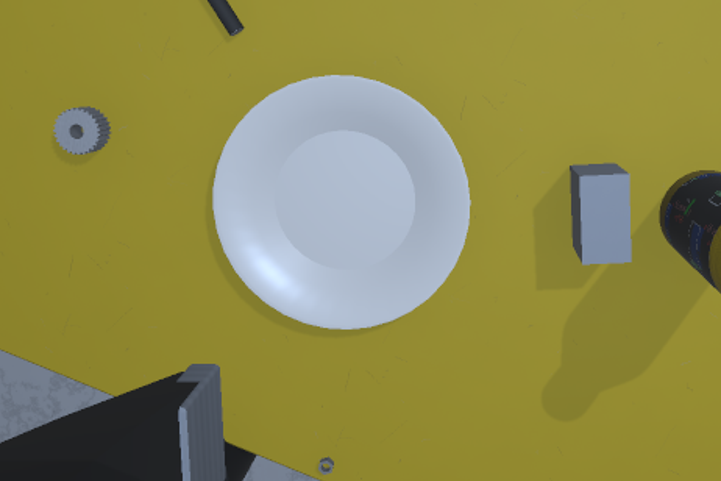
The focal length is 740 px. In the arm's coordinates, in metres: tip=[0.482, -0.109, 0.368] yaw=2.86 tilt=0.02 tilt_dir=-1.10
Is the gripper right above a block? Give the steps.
Block: at (601, 213)
Where the gripper would land: (488, 146)
Offset right in the image ≈ 0.067 m
Offset up in the image ≈ -0.035 m
Image right, in the arm's axes = (cos(yaw), sin(yaw)) = (cos(2.86), sin(2.86)) = (-0.961, 0.278)
Image up, in the arm's axes = (-sin(yaw), cos(yaw)) = (-0.278, -0.961)
Move = offset right * image right + offset up * image up = 0.067 * (-0.961, 0.278) + (-0.035) * (-0.278, -0.961) = (-0.055, 0.052) m
Target = tip + move = (0.482, -0.109) + (-0.055, 0.052) = (0.427, -0.057) m
Distance to move = sqrt((-0.055)^2 + 0.052^2) = 0.076 m
Lined up (within 0.02 m)? 0.076 >= 0.02, so no
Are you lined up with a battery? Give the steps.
Battery: at (217, 2)
Where the gripper would land: (488, 146)
Offset right in the image ≈ -0.173 m
Offset up in the image ≈ 0.093 m
Image right, in the arm's axes = (cos(yaw), sin(yaw)) = (cos(2.86), sin(2.86)) = (-0.961, 0.278)
Image up, in the arm's axes = (-sin(yaw), cos(yaw)) = (-0.278, -0.961)
Move = offset right * image right + offset up * image up = -0.173 * (-0.961, 0.278) + 0.093 * (-0.278, -0.961) = (0.140, -0.137) m
Target = tip + move = (0.482, -0.109) + (0.140, -0.137) = (0.622, -0.246) m
Distance to move = sqrt(0.140^2 + (-0.137)^2) = 0.196 m
Lined up (within 0.02 m)? 0.196 >= 0.02, so no
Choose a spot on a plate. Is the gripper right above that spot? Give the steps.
Plate: at (340, 202)
Where the gripper would land: (488, 146)
Offset right in the image ≈ -0.098 m
Offset up in the image ≈ -0.037 m
Image right, in the arm's axes = (cos(yaw), sin(yaw)) = (cos(2.86), sin(2.86)) = (-0.961, 0.278)
Image up, in the arm's axes = (-sin(yaw), cos(yaw)) = (-0.278, -0.961)
Move = offset right * image right + offset up * image up = -0.098 * (-0.961, 0.278) + (-0.037) * (-0.278, -0.961) = (0.104, 0.008) m
Target = tip + move = (0.482, -0.109) + (0.104, 0.008) = (0.586, -0.101) m
Distance to move = sqrt(0.104^2 + 0.008^2) = 0.104 m
Lined up (within 0.02 m)? 0.104 >= 0.02, so no
